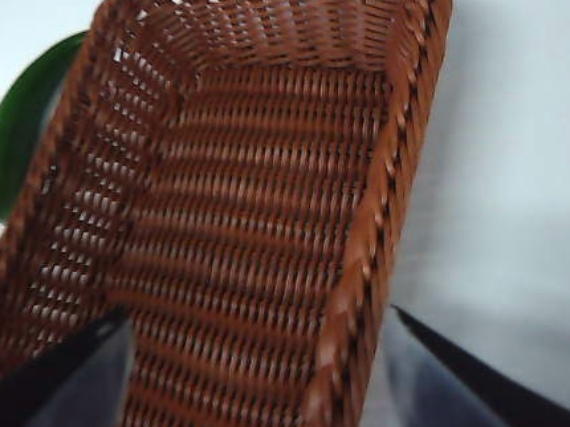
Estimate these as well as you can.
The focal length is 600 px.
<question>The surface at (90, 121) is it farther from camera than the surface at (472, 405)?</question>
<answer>Yep.</answer>
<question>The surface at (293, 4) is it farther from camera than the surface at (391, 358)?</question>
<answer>Yep.</answer>
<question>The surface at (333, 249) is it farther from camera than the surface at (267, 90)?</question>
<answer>Nope.</answer>
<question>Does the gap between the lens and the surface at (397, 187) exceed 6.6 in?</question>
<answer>Yep.</answer>
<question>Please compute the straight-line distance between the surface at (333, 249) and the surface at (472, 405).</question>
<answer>8.3 in.</answer>
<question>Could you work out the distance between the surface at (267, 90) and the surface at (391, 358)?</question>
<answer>9.8 in.</answer>
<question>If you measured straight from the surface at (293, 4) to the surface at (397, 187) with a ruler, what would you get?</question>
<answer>4.8 in.</answer>
